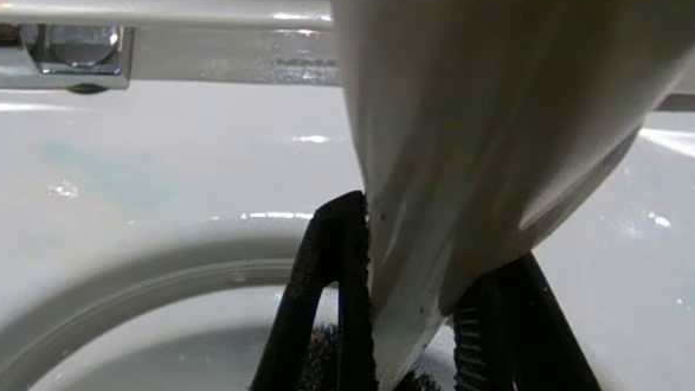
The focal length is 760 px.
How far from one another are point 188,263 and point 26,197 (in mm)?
57

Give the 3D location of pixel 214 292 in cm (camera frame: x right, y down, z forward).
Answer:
(-5.0, 3.6, 28.3)

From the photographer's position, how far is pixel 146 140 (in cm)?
25.7

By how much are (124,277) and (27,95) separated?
70mm

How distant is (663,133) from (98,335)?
216 millimetres

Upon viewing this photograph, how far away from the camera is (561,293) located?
0.248 meters

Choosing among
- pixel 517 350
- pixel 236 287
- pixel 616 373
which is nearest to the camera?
pixel 517 350

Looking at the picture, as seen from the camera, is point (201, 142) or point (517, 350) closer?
point (517, 350)

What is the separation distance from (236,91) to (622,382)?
15.9cm

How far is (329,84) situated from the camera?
266mm

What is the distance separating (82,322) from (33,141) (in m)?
0.065

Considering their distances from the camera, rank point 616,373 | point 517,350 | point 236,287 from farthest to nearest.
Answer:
point 236,287, point 616,373, point 517,350

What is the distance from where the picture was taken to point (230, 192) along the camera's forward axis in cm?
25.3

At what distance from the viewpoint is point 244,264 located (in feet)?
0.886

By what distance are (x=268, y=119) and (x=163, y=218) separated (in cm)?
4.9

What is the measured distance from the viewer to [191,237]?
251 mm

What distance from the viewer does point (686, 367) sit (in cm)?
24.2

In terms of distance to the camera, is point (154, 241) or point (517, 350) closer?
point (517, 350)

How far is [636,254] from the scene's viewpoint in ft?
0.829

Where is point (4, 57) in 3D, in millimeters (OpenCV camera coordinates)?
(-111, -44, 247)

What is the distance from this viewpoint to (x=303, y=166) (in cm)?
25.7

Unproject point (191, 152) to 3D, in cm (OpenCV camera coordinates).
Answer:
(-5.3, -1.5, 25.7)
